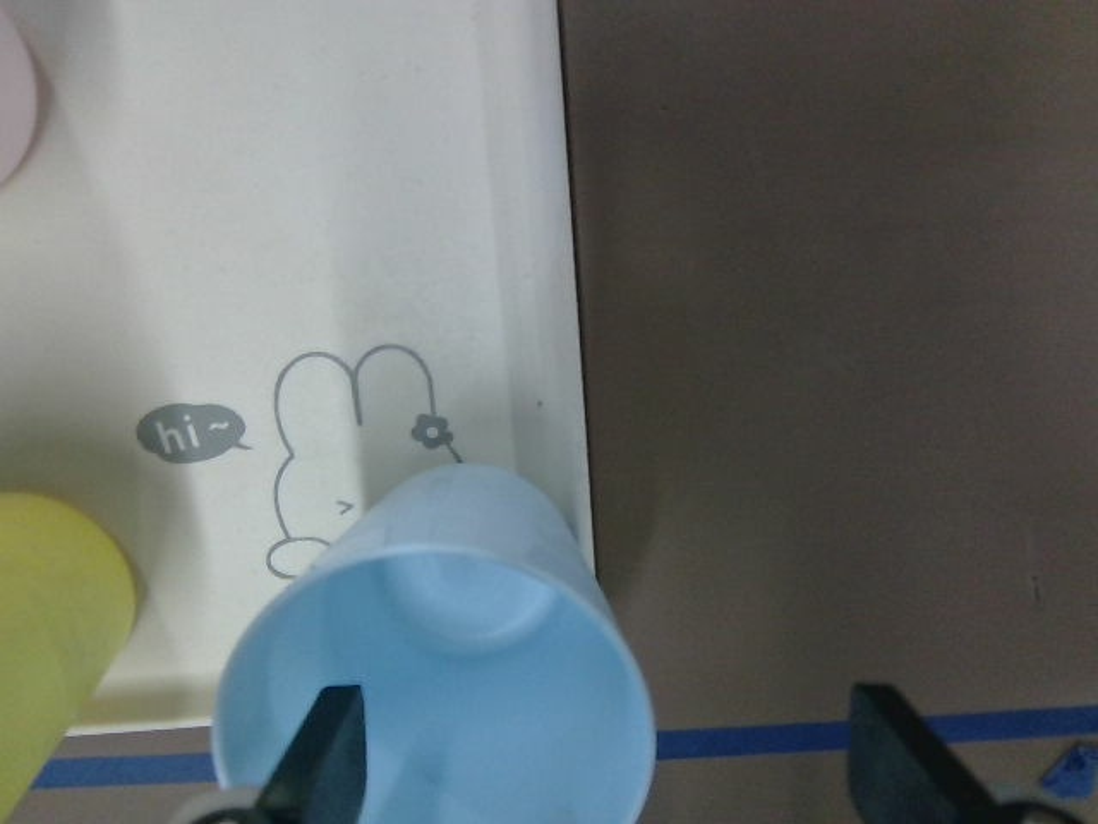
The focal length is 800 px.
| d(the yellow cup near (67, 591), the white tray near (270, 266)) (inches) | 3.6 |
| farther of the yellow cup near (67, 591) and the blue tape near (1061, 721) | blue tape |
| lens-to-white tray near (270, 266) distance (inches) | 7.9 |
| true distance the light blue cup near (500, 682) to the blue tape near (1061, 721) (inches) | 6.8 |
